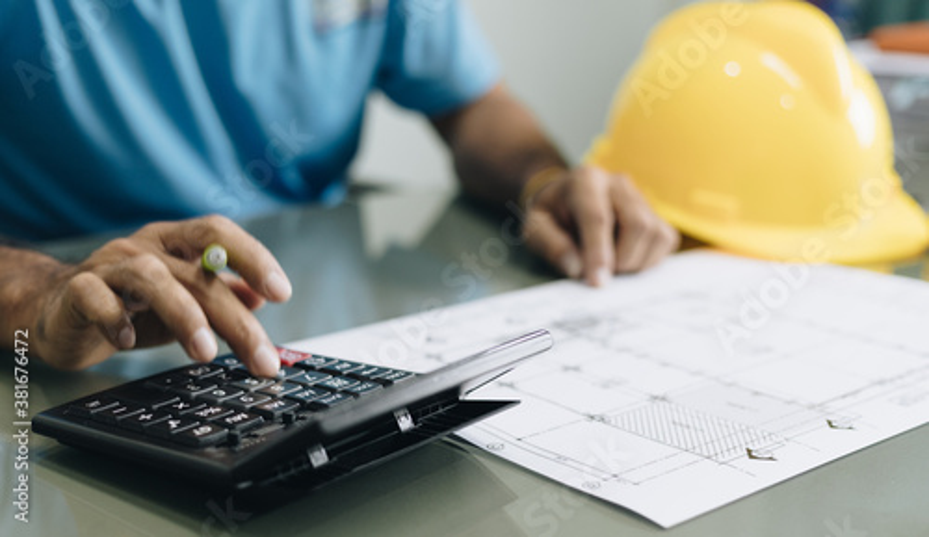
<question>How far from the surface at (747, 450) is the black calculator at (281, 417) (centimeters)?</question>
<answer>Approximately 20.4 centimetres</answer>
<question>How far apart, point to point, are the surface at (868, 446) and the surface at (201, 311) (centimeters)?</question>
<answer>Approximately 31.3 centimetres</answer>
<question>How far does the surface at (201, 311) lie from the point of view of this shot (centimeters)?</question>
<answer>Approximately 70.5 centimetres</answer>
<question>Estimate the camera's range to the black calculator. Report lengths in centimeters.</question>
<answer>Approximately 63.3 centimetres</answer>
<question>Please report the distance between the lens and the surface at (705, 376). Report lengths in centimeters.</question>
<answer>Approximately 74.0 centimetres</answer>
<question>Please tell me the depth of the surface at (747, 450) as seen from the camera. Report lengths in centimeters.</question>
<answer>Approximately 65.2 centimetres</answer>
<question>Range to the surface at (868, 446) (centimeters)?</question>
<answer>Approximately 65.6 centimetres</answer>
